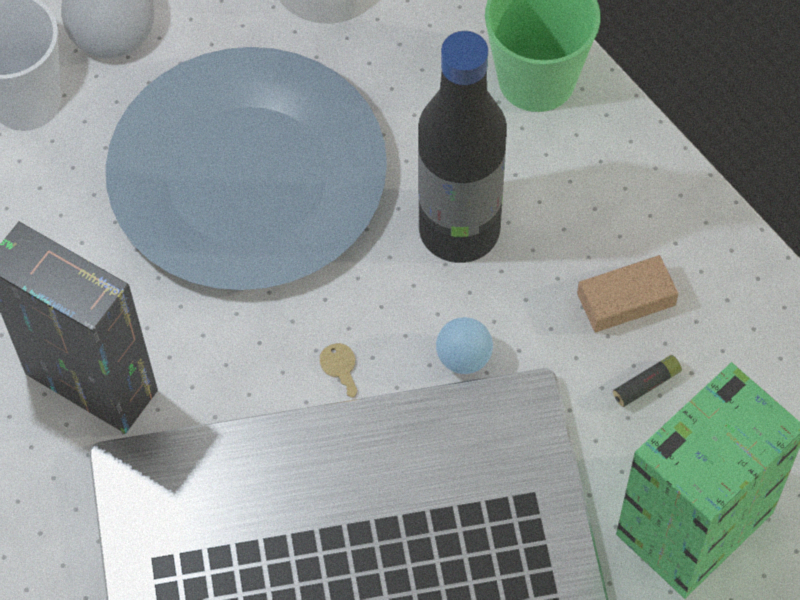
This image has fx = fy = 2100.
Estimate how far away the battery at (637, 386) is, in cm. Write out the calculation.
Real span ≈ 5.2 cm
Endpoints: (616, 400), (678, 361)
Span in the image = √((678 − 616)² + (400 − 361)²) = 73 px
Depth = focal length × real span / span in the image = 2100 × 5.2 / 73 = 149.6 cm
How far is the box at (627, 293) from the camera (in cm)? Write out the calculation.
Real span ≈ 6.5 cm
Endpoints: (584, 308), (670, 279)
Span in the image = √((670 − 584)² + (308 − 279)²) = 91 px
Depth = focal length × real span / span in the image = 2100 × 6.5 / 91 = 150.0 cm
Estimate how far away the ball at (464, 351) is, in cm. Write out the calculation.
Real span ≈ 3.9 cm
Endpoints: (464, 317), (464, 373)
Span in the image = 373 − 317 = 56 px
Depth = focal length × real span / span in the image = 2100 × 3.9 / 56 = 146.2 cm
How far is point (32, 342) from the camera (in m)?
1.410
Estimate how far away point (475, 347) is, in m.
1.451
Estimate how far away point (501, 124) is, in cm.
140.0
